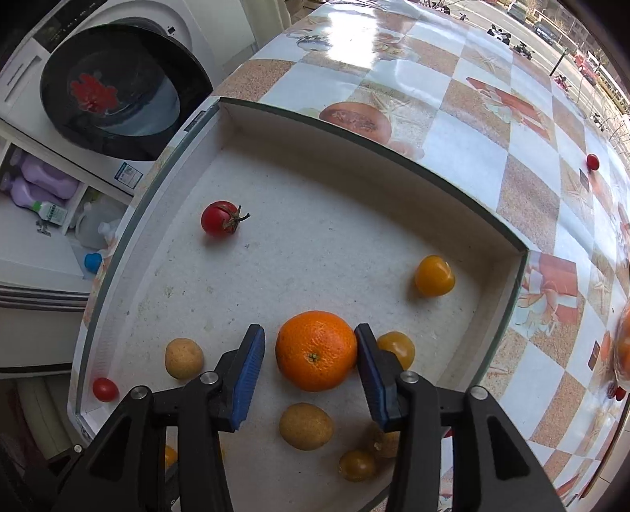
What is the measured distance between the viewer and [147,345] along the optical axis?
13.7 cm

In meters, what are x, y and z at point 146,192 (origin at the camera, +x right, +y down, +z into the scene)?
(-0.106, -0.042, 0.125)

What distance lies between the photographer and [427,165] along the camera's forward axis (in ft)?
0.473

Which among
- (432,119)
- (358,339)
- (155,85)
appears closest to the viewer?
(358,339)

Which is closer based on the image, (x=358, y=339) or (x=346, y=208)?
(x=358, y=339)

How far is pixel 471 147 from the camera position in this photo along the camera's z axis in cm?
14.4

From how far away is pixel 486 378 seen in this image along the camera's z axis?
113mm

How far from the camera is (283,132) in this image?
0.447 ft

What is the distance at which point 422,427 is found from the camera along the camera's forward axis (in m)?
0.049

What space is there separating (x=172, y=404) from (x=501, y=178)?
22.8cm

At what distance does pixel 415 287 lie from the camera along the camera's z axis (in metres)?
0.128

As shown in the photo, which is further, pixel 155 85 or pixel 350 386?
pixel 155 85

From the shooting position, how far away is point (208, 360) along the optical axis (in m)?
0.130

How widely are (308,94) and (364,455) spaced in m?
0.251

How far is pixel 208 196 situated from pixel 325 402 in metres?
0.149

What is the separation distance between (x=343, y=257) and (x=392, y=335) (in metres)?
0.049

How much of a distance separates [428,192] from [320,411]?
0.126 m

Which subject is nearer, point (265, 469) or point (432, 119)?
point (265, 469)

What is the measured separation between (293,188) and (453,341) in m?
0.132

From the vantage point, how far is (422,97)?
15.6cm

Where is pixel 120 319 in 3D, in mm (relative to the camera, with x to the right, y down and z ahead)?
(-148, 46, 139)

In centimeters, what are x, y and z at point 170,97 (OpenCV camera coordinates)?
(-40.5, -46.3, 50.2)

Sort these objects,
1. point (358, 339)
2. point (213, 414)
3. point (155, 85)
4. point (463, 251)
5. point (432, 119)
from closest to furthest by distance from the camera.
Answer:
1. point (213, 414)
2. point (358, 339)
3. point (463, 251)
4. point (432, 119)
5. point (155, 85)
